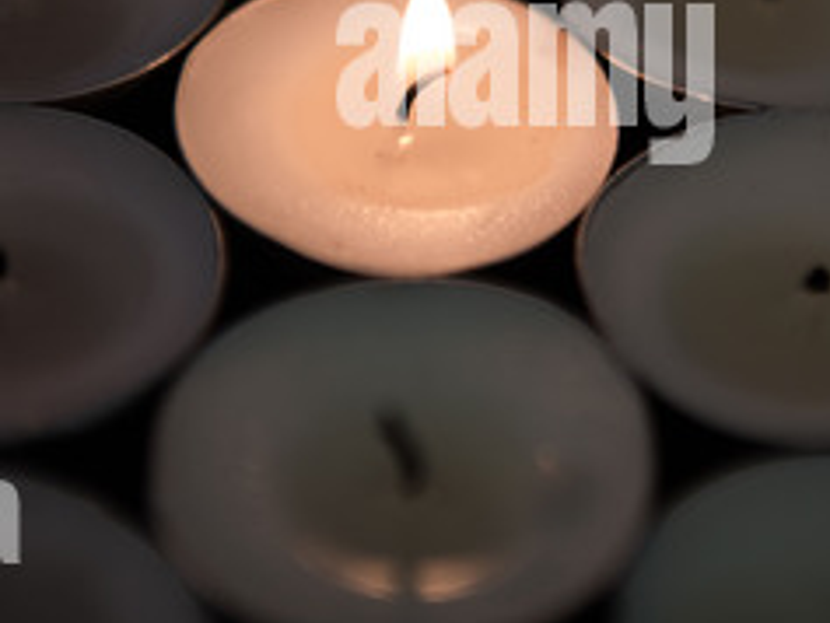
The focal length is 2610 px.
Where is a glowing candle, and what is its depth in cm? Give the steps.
Location: (400, 159)
Edges: (176, 106), (611, 159)
Span in pixels = sqrt((611 - 176)^2 + (159 - 106)^2) = 438 px
Physical span ≈ 3.8 cm
Depth = focal length * physical span / span in pixels = 2610 * 3.8 / 438 = 22.6 cm
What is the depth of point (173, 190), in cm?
22.2
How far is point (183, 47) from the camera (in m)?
0.237
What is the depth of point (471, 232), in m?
0.222
